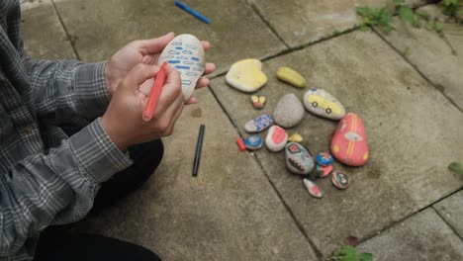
Query: Do you know how wide the shirt cuff near (x=98, y=152) is? (in metres) Leave out the unit.
Result: 0.097
Query: Give me the direct distance from the orange painted rock near (x=350, y=141) to the shirt cuff near (x=98, y=152). (in metres) Leave out the unit.
Result: 0.721
Query: From where this photo was taken, how far away is the shirt cuff near (x=98, y=152)? (in metres) Leave out the unit.
Result: 1.075
Query: Does the orange painted rock near (x=350, y=141) stretch wider than 0.2 m? Return a boolean.
Result: False
Query: Could you work out the distance between the painted stone near (x=185, y=60) and the red marker pen near (x=154, y=93)? (in metres) Leave out the unit.
Result: 0.204
